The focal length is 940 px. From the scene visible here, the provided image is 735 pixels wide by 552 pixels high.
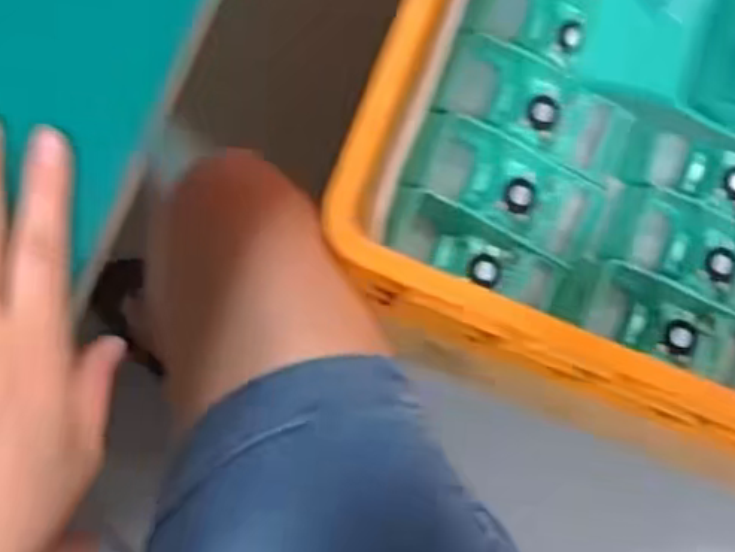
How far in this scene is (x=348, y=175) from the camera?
1.997ft

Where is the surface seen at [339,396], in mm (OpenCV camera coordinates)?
(-17, 72, 563)

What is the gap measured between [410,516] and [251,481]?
94 mm

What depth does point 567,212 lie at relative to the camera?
2.949ft

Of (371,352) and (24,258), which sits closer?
(24,258)

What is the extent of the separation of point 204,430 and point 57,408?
20.5 cm

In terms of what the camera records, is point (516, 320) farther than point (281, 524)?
Yes

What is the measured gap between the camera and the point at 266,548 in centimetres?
53.0

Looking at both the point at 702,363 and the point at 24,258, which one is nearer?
the point at 24,258

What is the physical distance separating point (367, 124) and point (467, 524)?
0.26 meters

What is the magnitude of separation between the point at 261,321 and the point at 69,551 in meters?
0.60

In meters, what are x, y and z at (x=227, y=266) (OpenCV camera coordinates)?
(-0.085, -0.006, 0.573)

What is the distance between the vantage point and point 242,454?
54.7 cm

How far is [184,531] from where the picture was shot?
1.803 feet

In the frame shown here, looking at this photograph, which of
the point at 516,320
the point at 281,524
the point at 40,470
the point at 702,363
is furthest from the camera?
the point at 702,363

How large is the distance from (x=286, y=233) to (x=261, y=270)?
2.8cm

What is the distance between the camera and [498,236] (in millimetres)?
869

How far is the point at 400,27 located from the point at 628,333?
42.4cm

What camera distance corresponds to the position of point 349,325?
61.5 centimetres

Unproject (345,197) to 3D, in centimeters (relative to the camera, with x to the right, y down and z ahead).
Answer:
(-1.4, -5.0, 60.5)

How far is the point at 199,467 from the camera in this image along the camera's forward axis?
0.56 metres

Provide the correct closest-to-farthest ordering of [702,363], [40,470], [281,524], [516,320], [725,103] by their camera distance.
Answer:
[40,470] → [725,103] → [281,524] → [516,320] → [702,363]

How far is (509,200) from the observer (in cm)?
89.6
